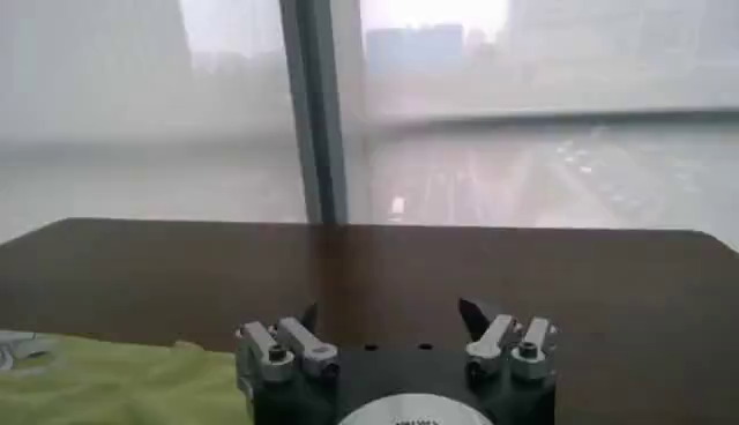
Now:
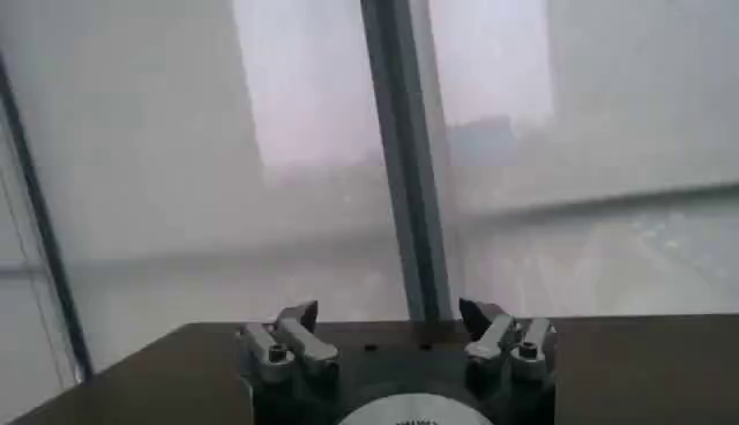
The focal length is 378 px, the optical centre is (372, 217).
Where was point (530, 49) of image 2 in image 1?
out of view
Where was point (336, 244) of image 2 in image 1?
[232, 142]
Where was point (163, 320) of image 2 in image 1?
[43, 214]
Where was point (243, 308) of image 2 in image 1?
[133, 205]
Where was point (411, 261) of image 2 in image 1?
[309, 165]
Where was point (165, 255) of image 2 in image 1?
[35, 142]
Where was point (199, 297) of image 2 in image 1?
[82, 191]
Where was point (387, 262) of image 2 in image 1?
[285, 165]
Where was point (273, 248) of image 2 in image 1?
[163, 143]
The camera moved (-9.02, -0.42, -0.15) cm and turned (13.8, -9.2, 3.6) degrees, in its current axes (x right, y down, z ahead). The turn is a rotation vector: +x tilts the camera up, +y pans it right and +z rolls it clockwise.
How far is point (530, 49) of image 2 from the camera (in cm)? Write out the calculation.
In image 1: out of view, so can't triangulate
Depth ≈ 71.5 cm
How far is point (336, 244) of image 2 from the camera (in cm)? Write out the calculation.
In image 1: (232, 142)
Lens distortion: small
Without the rotation = (232, 142) rotated by (-13.8, 9.2, -3.6) degrees = (298, 242)
Shift in x = 298 - 336 = -38 px
Pixels from centre = 298 - 372 = -74 px
Depth = (focal length × move right - pixels from centre × move ahead) / shift = (378 × (-9.02) - (-74) × (-0.15)) / (-38) = (-3409.56 - 11.1) / (-38) = -3420.66 / (-38) = 90.0 cm
